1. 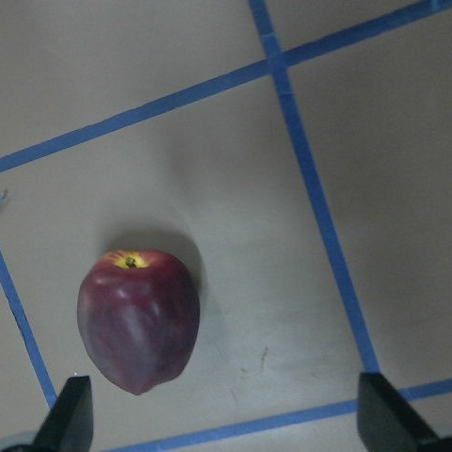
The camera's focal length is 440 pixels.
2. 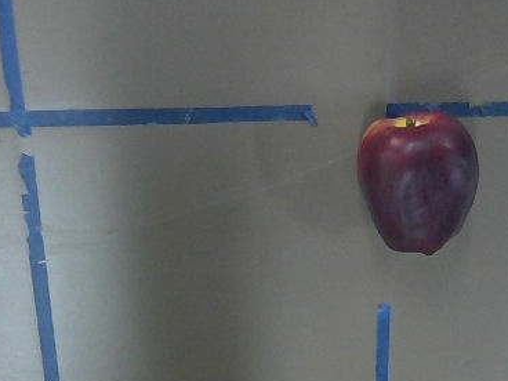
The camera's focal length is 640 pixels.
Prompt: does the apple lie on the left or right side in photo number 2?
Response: Right.

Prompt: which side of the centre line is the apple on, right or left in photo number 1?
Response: Left.

